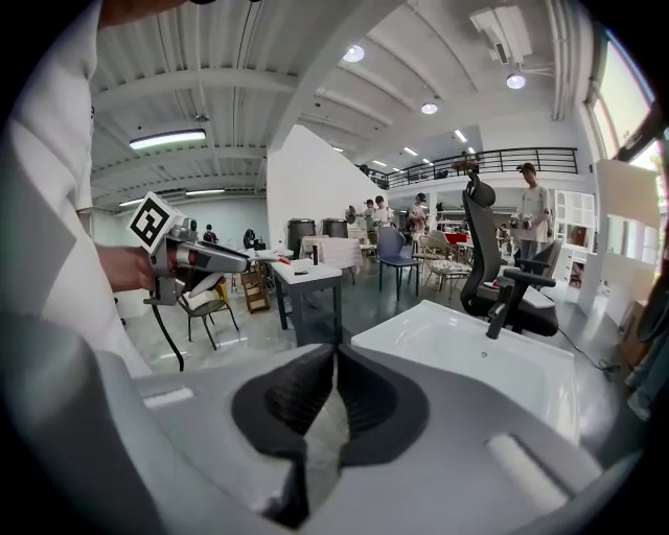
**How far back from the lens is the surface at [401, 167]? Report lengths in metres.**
approx. 6.16m

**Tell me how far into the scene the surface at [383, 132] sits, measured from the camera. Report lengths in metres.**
approx. 5.29m

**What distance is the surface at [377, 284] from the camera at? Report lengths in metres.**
approx. 2.27m

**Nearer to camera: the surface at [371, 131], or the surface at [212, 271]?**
the surface at [212, 271]

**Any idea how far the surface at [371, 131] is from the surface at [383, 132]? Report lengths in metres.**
approx. 0.50m

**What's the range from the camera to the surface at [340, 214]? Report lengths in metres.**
approx. 4.19m

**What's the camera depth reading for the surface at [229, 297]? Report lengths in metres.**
approx. 2.58m

